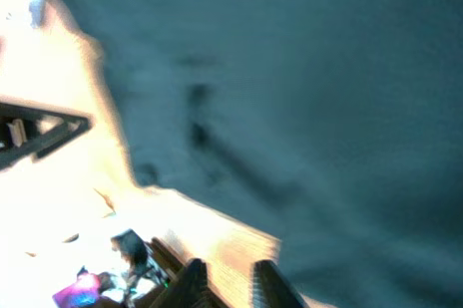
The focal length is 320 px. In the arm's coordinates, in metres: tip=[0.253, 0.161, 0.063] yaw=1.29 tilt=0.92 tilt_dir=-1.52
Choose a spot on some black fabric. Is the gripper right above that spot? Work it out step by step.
Black fabric: pixel (334, 108)
Going straight down, the gripper lands at: (372, 171)
Offset right in the picture ~ -0.022 m
Offset up in the picture ~ 0.020 m
Picture right, in the arm's axes = (cos(yaw), sin(yaw)) = (cos(1.29), sin(1.29)) = (0.277, 0.961)
Picture up, in the arm's axes = (-sin(yaw), cos(yaw)) = (-0.961, 0.277)
Move = offset right * picture right + offset up * picture up = -0.022 * (0.277, 0.961) + 0.020 * (-0.961, 0.277) = (-0.025, -0.016) m
Goal = tip + move = (0.253, 0.161) + (-0.025, -0.016) = (0.228, 0.145) m
Distance to move = sqrt((-0.025)**2 + (-0.016)**2) = 0.030 m
Lined up (within 0.02 m)? 0.030 >= 0.02, so no
